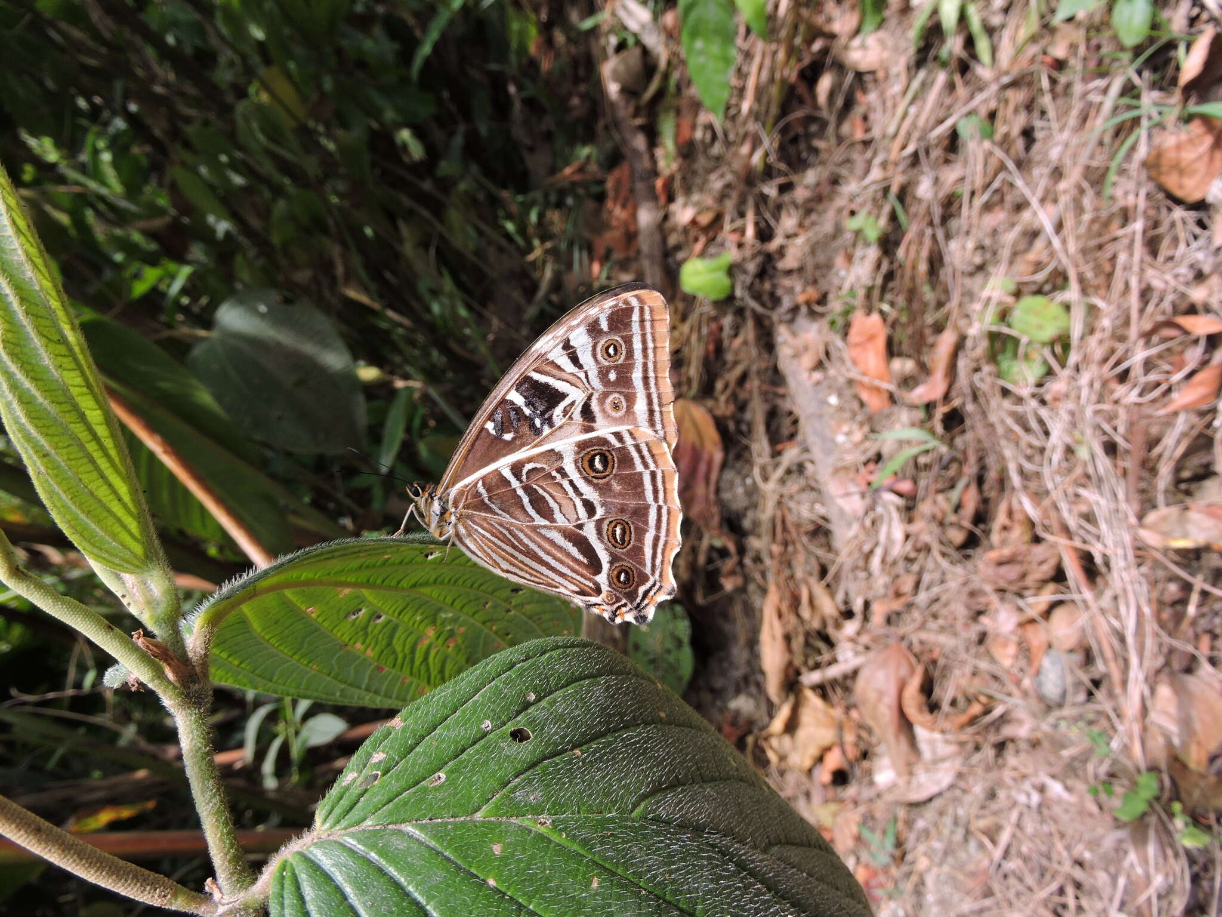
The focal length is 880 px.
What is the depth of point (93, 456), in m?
0.21
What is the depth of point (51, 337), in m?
0.20
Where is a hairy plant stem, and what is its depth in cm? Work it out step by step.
Position in the image: (210, 790)
Endpoints: (191, 688), (235, 895)
Span in the image = √((235 − 191)² + (895 − 688)²) = 212 px
Real span ≈ 5.3 cm
Distance from the camera = focal length × real span / span in the image = 880 × 5.3 / 212 = 22.0 cm
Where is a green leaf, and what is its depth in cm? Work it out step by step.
Position in the image: (372, 622)
Endpoints: (199, 633), (573, 608)
Span in the image = √((573 − 199)² + (633 − 608)²) = 375 px
Real span ≈ 12.5 cm
Distance from the camera = focal length × real span / span in the image = 880 × 12.5 / 375 = 29.3 cm
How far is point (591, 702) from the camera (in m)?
0.23
